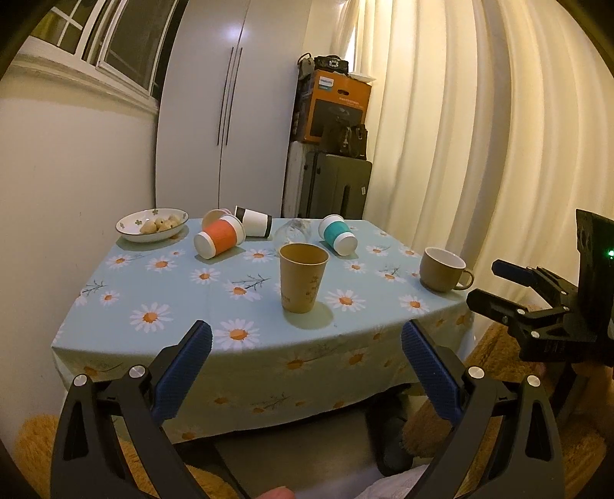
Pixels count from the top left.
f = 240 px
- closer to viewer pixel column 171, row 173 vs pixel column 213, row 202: pixel column 171, row 173
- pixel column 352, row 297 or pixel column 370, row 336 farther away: pixel column 352, row 297
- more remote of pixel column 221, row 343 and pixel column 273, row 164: pixel column 273, row 164
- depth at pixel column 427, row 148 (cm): 105.9
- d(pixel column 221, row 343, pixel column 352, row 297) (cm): 23.0
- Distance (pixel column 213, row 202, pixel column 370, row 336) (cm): 166.2
